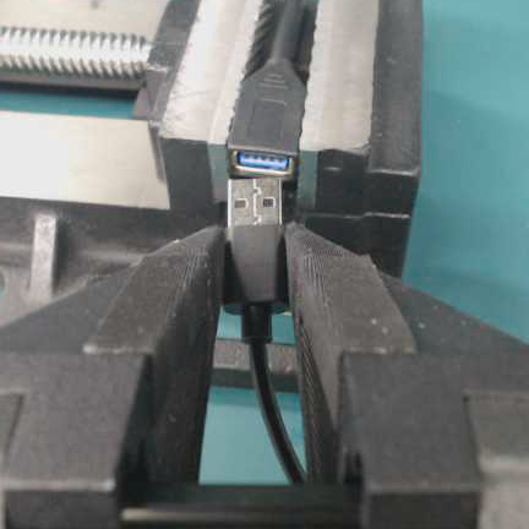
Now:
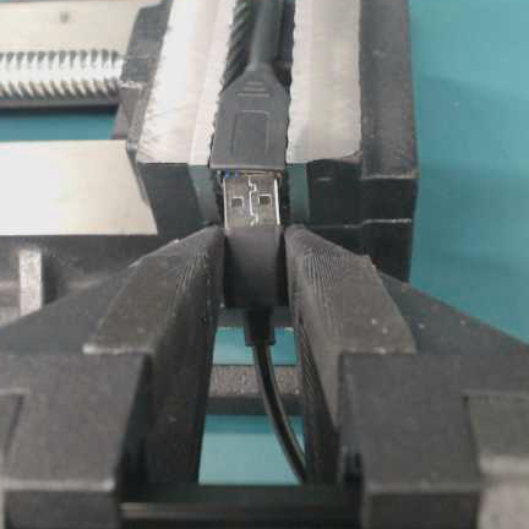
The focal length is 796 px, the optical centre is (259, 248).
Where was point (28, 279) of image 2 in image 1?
[42, 242]
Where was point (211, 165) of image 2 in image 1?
[228, 146]
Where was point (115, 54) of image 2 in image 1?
[143, 40]
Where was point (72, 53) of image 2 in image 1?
[103, 35]
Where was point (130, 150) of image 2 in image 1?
[152, 126]
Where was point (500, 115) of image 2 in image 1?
[500, 134]
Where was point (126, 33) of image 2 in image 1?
[155, 22]
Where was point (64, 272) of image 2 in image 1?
[76, 239]
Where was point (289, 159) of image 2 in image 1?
[302, 147]
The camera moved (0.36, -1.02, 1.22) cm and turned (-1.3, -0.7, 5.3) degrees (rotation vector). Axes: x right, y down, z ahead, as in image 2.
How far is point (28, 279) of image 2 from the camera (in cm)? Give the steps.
Match in image 1: (42, 242)
Lens distortion: small
Corrected for the turn = (42, 242) rotated by (1.3, 0.7, -5.3) degrees = (52, 244)
Shift in y = 244 − 279 = -35 px
Pixels from centre = 244 − 248 = -4 px
Depth = (focal length × move down − pixels from centre × move ahead) ÷ shift = (796 × (-1.02) − (-4) × 1.22) ÷ (-35) = (-811.92 − (-4.88)) ÷ (-35) = -807.04 ÷ (-35) = 23.1 cm
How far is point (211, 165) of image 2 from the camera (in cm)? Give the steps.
Match in image 1: (228, 146)
Lens distortion: small
Corrected for the turn = (228, 146) rotated by (1.3, 0.7, -5.3) degrees = (227, 131)
Shift in y = 131 − 165 = -34 px
Pixels from centre = 131 − 248 = -117 px
Depth = (focal length × move down − pixels from centre × move ahead) ÷ shift = (796 × (-1.02) − (-117) × 1.22) ÷ (-34) = (-811.92 − (-142.74)) ÷ (-34) = -669.18 ÷ (-34) = 19.7 cm
